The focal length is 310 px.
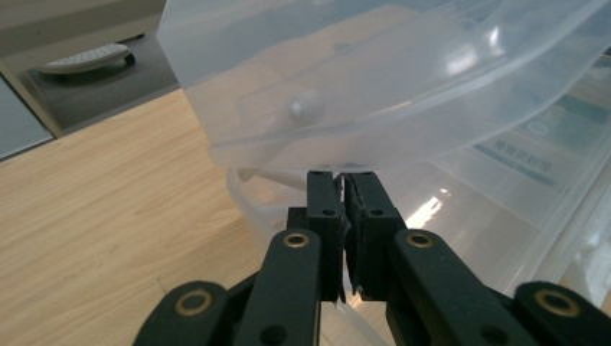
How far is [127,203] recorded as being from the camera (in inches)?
12.68

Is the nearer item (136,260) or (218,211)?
(136,260)

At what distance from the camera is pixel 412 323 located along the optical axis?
0.07 m

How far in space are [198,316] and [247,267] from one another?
230mm

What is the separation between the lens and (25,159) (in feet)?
1.21

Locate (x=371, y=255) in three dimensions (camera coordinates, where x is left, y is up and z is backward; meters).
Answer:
(-0.017, -0.022, -0.081)

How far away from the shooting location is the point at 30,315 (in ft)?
0.82

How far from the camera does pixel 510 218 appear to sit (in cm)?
29.6

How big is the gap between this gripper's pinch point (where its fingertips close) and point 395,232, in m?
0.04

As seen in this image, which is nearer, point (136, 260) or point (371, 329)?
point (371, 329)

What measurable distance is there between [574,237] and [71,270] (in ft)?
1.48

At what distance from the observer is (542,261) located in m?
0.27

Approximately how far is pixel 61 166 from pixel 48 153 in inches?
1.39

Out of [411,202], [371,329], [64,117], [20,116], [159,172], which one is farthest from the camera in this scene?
[64,117]

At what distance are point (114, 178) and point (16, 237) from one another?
98mm

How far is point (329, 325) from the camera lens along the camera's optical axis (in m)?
0.24

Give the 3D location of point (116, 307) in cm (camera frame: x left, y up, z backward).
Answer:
(15.4, -10.9, -25.1)

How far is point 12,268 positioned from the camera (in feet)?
0.90

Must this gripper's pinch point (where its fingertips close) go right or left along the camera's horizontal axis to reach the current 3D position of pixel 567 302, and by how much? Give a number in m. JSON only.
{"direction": "right", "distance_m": 0.036}

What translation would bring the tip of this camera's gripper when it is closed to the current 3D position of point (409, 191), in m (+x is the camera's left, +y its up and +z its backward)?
(-0.097, -0.012, -0.209)

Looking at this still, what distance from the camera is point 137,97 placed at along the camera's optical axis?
1498mm

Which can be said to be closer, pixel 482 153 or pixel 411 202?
pixel 411 202

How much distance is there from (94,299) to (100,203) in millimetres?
106

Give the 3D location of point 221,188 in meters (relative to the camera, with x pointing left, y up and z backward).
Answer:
(0.091, -0.017, -0.334)

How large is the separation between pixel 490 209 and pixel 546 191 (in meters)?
0.07

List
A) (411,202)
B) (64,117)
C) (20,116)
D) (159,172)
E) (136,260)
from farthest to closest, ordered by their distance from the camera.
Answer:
(64,117)
(20,116)
(159,172)
(411,202)
(136,260)

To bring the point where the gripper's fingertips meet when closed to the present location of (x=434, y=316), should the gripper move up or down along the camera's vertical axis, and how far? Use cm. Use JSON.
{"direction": "down", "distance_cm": 1.7}
